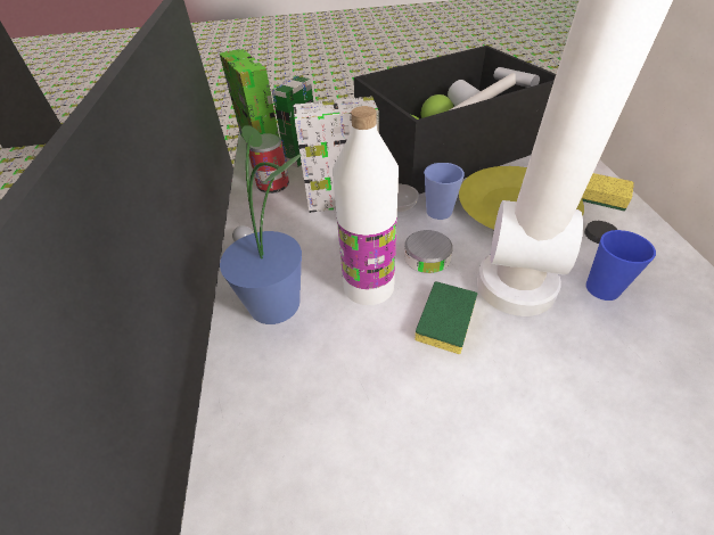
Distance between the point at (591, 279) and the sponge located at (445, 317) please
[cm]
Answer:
25.4
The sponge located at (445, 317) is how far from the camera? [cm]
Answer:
62.0
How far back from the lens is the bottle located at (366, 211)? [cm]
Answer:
53.5
